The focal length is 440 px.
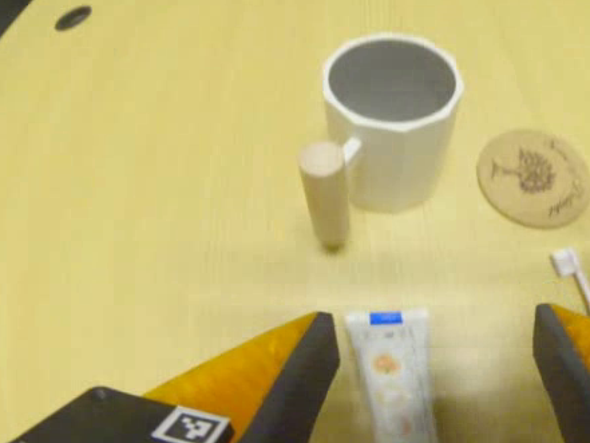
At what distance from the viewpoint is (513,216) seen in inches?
12.01

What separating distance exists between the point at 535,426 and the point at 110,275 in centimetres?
33.9

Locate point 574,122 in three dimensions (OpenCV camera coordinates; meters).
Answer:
(0.267, -0.101, 0.337)

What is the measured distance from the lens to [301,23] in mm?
453

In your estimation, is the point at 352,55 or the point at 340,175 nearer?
the point at 340,175

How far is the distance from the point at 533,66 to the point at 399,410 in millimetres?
402

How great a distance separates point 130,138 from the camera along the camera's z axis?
0.40 m

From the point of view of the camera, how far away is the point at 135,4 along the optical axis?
0.53m

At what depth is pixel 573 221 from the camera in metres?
0.29

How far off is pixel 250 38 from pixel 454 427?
18.42 inches

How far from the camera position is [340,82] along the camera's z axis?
0.28 meters

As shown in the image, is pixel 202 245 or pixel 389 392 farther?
pixel 202 245

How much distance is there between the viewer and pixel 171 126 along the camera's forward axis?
400 mm

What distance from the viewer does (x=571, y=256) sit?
27.8cm

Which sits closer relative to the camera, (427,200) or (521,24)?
(427,200)

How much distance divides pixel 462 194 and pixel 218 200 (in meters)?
0.20

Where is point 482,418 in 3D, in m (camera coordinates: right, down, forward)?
(0.109, 0.160, 0.245)

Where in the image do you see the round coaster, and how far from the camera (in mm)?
(533, 178), 318 mm
